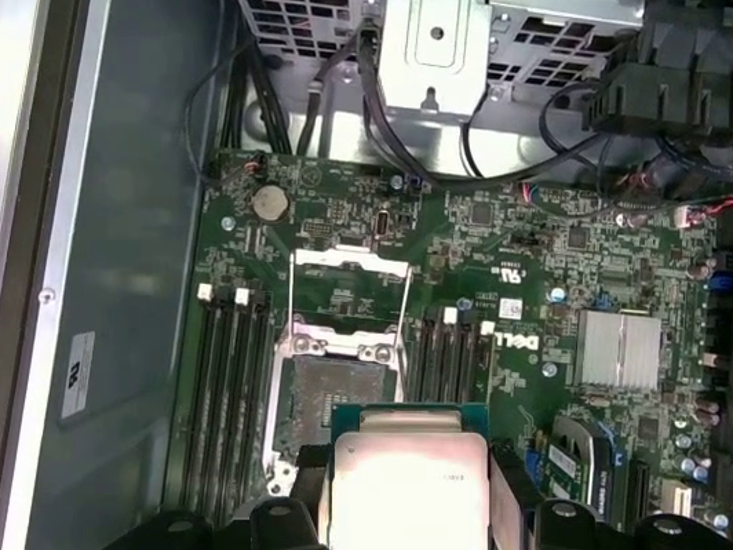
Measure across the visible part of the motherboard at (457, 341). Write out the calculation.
Actual size ≈ 30.4 cm
Edge pixels: (184, 336), (706, 346)
Apparent size = sqrt((706 - 184)^2 + (346 - 336)^2) = 522 px
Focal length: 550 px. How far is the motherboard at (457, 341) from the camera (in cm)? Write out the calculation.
Distance from the camera = focal length * actual size / apparent size = 550 * 30.4 / 522 = 32.0 cm
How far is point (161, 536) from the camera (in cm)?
9.8
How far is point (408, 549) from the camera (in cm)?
14.5
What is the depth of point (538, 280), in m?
0.320
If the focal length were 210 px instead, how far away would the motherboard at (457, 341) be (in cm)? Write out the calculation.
Distance from the camera = focal length * actual size / apparent size = 210 * 30.4 / 522 = 12.2 cm
